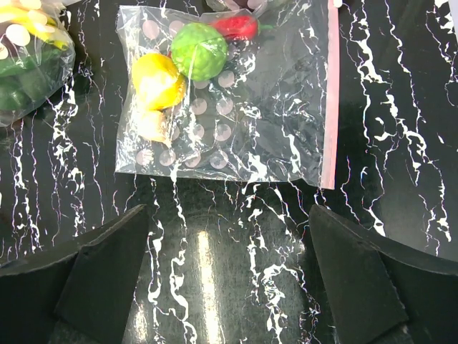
Can you confirm the jaws are lined up with the yellow fruit @ column 159, row 85 to within 2 inches? True or false?
Answer: false
Tell me how much farther the gripper must advance to line up with the yellow fruit @ column 159, row 85. [inches] A rough figure will do.
Answer: The forward offset of the yellow fruit @ column 159, row 85 from the gripper's fingertips along the tool axis is 10 inches.
Is the fingertip distance to the green fruit @ column 199, row 46 shorter than 8 inches? True or false?
Answer: false
